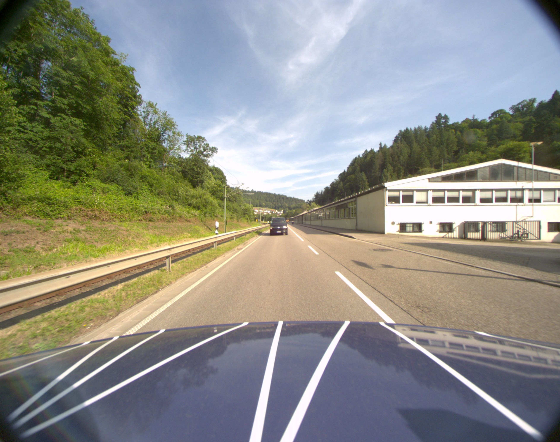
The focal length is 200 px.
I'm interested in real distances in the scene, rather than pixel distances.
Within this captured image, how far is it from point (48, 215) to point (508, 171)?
3598 centimetres

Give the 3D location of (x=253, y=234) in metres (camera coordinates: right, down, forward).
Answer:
(-2.94, 1.23, 20.71)

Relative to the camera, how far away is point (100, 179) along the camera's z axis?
74.4 ft

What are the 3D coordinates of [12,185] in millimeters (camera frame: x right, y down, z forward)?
(-15319, -2175, 11234)

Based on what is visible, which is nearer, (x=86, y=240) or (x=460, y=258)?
(x=460, y=258)

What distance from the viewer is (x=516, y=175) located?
61.2 ft

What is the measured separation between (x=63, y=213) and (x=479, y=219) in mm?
31694

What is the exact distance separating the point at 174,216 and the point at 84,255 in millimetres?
17503

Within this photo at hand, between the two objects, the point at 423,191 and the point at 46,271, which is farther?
the point at 423,191

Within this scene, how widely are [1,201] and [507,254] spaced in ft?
81.3

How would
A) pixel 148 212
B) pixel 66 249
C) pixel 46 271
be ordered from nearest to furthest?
pixel 46 271, pixel 66 249, pixel 148 212

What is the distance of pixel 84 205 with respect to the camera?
47.6ft

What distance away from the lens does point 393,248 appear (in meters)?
10.3

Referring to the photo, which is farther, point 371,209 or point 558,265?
point 371,209

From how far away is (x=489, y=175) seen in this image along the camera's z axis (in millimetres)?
16833

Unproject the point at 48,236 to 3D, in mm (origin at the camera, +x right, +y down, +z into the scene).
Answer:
(-12201, 687, 10323)

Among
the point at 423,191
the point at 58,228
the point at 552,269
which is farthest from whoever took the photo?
the point at 423,191

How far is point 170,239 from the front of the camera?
18980 millimetres

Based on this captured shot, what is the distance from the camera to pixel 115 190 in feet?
72.3

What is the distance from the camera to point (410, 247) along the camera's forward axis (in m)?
10.3

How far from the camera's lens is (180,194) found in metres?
37.0

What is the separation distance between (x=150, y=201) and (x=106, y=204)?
7848mm

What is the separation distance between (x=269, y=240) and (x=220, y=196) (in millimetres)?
58430
